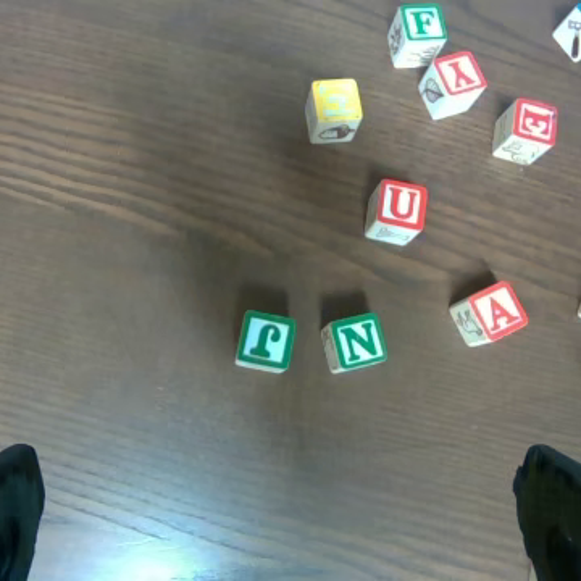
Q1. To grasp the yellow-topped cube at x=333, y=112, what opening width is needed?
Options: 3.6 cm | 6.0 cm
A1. 3.6 cm

